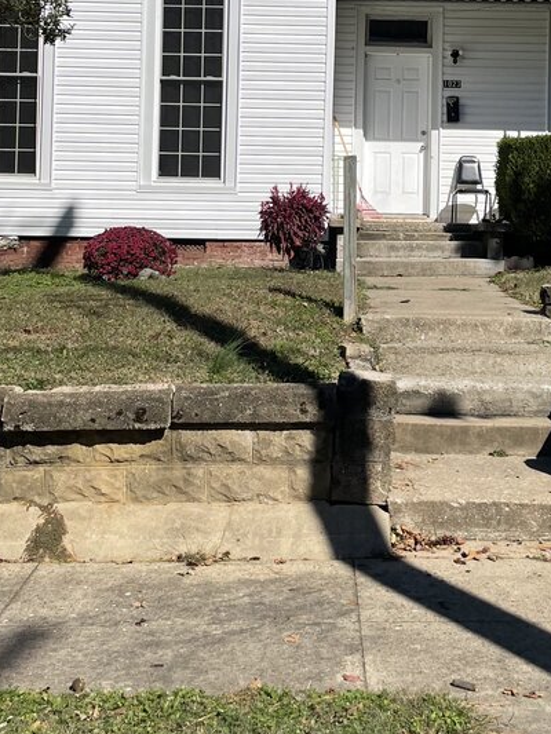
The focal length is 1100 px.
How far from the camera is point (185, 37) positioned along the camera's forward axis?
12569mm

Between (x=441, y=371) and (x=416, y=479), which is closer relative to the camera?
(x=416, y=479)

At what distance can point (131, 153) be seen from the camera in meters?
12.7

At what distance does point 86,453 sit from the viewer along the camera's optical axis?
5.72m

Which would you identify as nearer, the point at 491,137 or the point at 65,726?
the point at 65,726

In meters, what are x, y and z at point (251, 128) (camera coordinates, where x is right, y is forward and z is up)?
(-0.28, 12.50, 2.74)

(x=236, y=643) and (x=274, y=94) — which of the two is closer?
(x=236, y=643)

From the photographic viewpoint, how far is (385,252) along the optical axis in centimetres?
1201

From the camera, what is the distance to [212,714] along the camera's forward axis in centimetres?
376

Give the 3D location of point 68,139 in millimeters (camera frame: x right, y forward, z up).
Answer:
(-2395, 12647, 2628)

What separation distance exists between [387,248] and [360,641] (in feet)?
26.5

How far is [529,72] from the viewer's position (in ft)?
46.5

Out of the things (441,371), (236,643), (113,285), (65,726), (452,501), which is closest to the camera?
(65,726)

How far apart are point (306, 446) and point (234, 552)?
63cm

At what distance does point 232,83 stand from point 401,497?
7959mm

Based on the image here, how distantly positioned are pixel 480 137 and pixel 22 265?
6.06 meters

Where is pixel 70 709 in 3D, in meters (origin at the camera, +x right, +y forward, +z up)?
(-0.65, 3.80, -1.08)

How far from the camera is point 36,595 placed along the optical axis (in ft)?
16.4

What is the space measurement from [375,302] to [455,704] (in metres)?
5.81

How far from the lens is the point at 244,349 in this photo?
7258 mm

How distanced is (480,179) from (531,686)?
1068 centimetres

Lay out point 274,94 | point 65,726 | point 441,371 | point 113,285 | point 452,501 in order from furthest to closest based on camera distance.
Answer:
point 274,94
point 113,285
point 441,371
point 452,501
point 65,726

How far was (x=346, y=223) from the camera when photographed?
869cm
